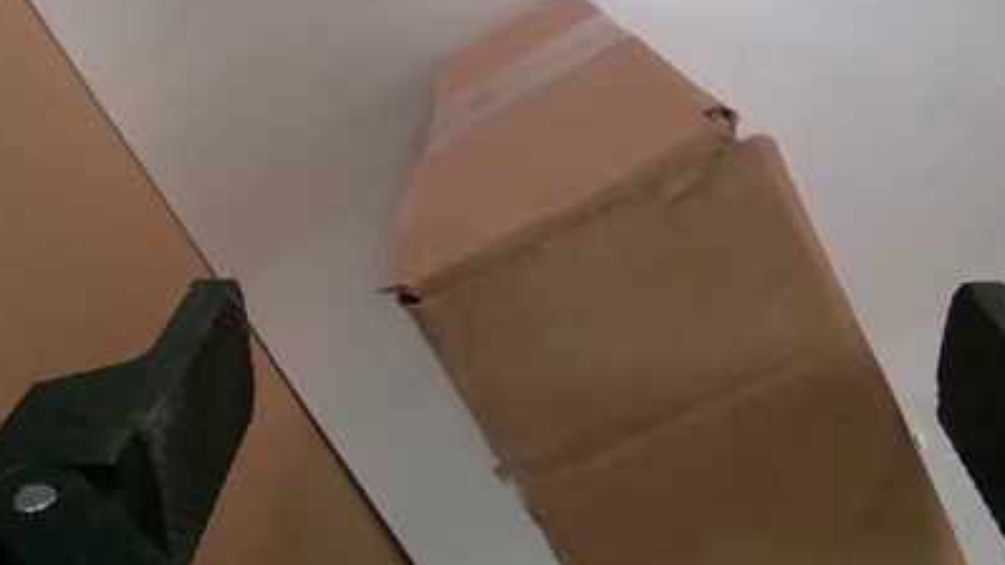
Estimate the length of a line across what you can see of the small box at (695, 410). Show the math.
Physical size ≈ 5.0 cm
Opposite edges: (526, 506), (856, 321)
Size in pixels = √((856 - 526)² + (506 - 321)²) = 378 px
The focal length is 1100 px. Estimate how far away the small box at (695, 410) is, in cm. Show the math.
Depth = focal length · physical size / size in pixels = 1100 · 5.0 / 378 = 14.6 cm
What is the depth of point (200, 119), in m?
0.381
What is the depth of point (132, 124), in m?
0.379
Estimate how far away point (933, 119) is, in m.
0.400
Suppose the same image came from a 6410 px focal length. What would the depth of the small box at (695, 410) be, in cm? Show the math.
Depth = focal length · physical size / size in pixels = 6410 · 5.0 / 378 = 84.8 cm
